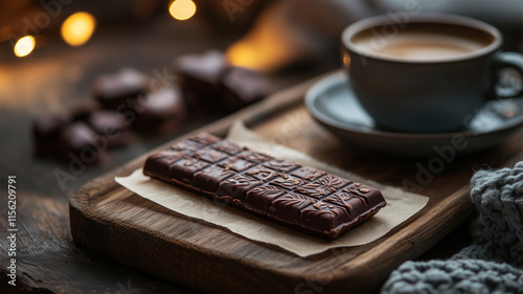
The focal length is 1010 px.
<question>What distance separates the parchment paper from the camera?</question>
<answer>It's roughly 533 mm from the lens.</answer>
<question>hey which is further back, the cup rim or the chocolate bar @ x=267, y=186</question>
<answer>The cup rim is the farther one.</answer>
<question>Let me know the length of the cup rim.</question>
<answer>103 mm.</answer>
